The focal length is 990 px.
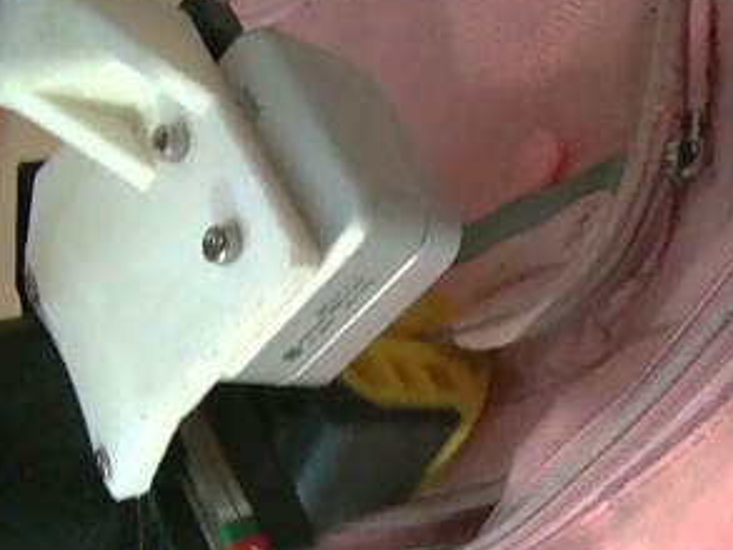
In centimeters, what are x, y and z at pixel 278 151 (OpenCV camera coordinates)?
(-1.2, -1.7, 14.5)

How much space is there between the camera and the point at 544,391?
0.232 metres

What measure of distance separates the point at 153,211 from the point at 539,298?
9.8 cm

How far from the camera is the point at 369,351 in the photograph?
216 mm

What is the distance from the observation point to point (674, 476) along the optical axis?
0.187 metres

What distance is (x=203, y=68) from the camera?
0.491 feet

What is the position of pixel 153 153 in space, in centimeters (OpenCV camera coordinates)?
(-3.1, -1.7, 15.4)

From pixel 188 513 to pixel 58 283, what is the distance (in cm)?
4.6

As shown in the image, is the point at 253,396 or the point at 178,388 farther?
the point at 253,396

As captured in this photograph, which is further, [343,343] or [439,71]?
[439,71]

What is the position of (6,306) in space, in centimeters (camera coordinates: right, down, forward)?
(-25.2, 2.4, 72.2)

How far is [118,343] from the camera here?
0.164 metres

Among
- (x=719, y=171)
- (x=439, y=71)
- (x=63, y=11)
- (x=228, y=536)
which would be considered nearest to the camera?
(x=63, y=11)

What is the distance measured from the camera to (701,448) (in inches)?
7.35

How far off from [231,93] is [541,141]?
0.384 feet

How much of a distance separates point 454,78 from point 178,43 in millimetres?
146

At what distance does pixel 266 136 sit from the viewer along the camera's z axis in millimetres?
146

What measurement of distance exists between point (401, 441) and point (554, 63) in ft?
0.347

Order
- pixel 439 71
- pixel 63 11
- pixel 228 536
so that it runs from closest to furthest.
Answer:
pixel 63 11
pixel 228 536
pixel 439 71

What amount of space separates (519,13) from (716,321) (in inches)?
4.62

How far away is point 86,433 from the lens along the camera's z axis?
0.185 meters

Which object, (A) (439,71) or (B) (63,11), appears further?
(A) (439,71)

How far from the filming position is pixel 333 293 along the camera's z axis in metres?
0.148
